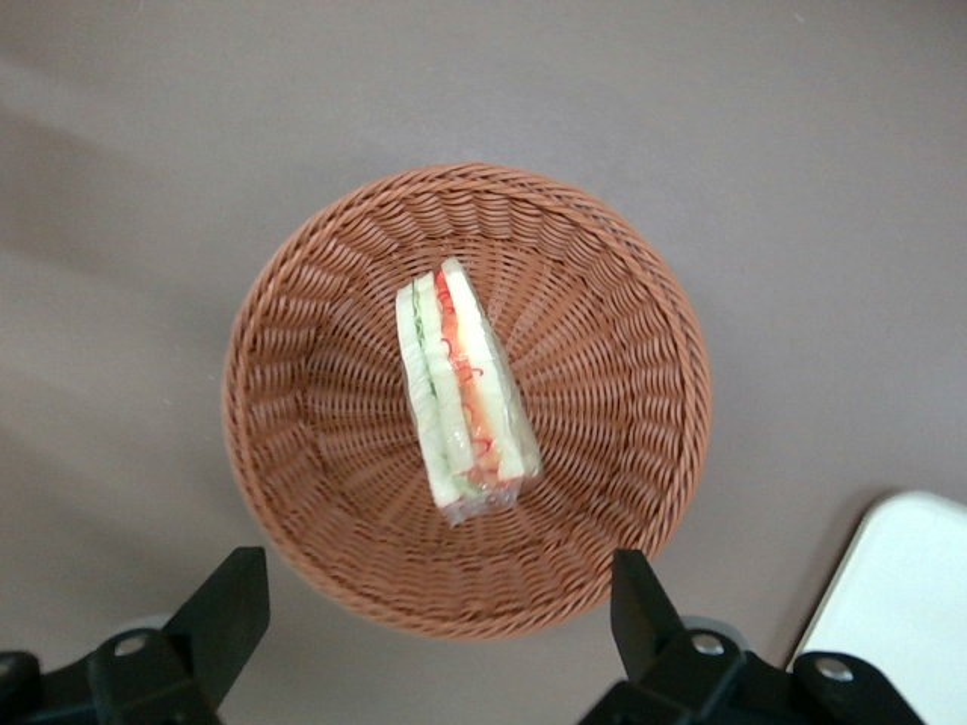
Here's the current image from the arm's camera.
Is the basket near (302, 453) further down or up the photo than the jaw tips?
up
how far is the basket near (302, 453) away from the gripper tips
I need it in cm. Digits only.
25.6
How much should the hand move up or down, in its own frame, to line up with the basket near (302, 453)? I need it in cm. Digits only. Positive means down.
4.2
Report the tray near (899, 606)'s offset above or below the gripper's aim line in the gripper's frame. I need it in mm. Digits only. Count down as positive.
163
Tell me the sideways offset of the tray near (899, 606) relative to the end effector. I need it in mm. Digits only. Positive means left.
-316
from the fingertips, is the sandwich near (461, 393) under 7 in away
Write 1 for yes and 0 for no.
1
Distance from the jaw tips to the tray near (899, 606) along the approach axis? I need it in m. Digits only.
0.239
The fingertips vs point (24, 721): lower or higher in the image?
higher
